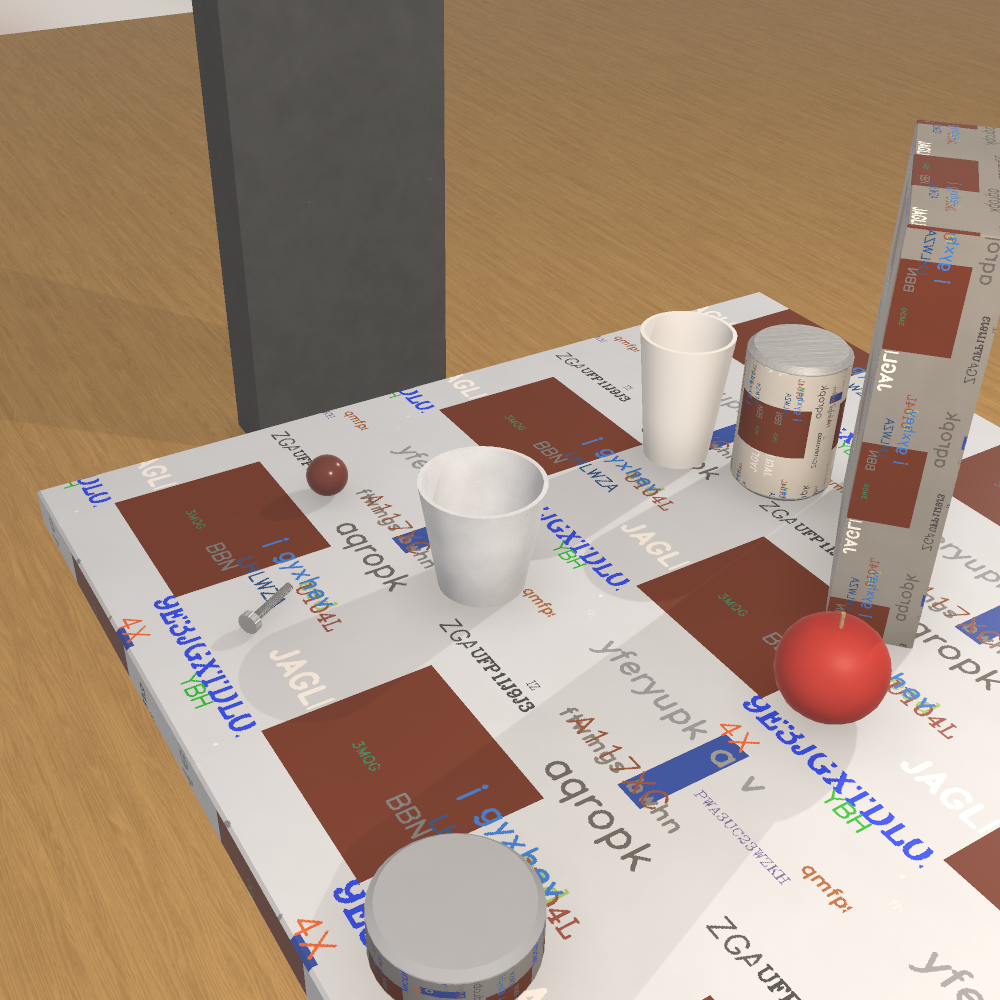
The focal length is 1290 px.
<question>farther from camera: the can @ (455, 920) or the box?</question>
<answer>The box.</answer>
<question>I'm curious how long the cup @ (482, 544) is. No need to be exact.</question>
<answer>104 mm.</answer>
<question>Find the depth of the cup @ (482, 544). No need to be exact.</question>
<answer>790 mm.</answer>
<question>What's the cup @ (482, 544)'s width? No need to be exact.</question>
<answer>72 mm.</answer>
